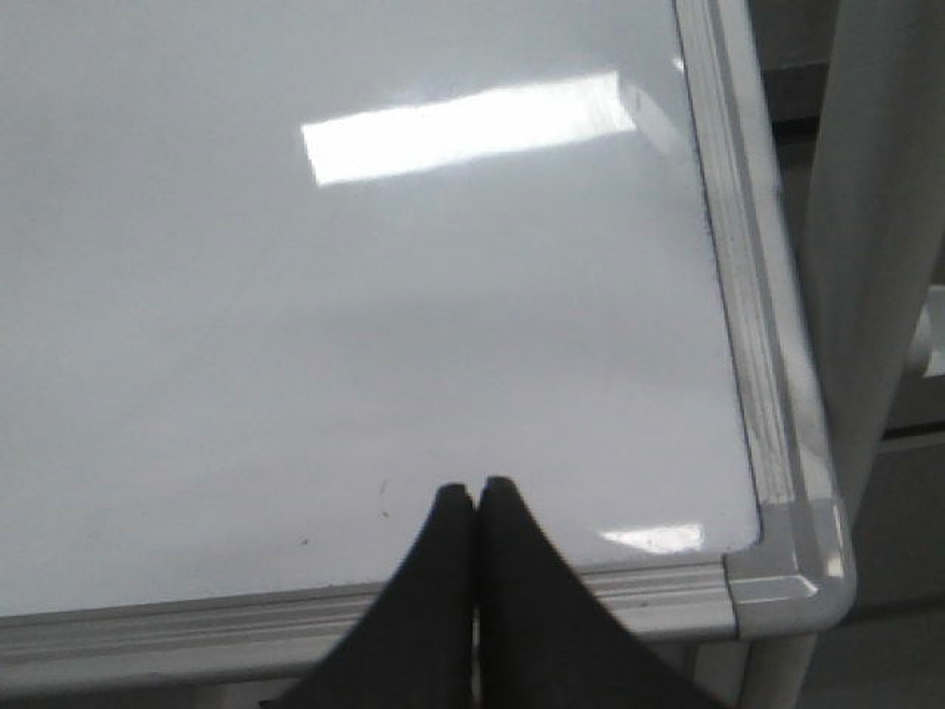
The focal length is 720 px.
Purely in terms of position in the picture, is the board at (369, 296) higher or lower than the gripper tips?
higher
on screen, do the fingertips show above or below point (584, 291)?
below
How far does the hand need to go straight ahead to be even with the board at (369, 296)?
10cm
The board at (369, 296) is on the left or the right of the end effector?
left
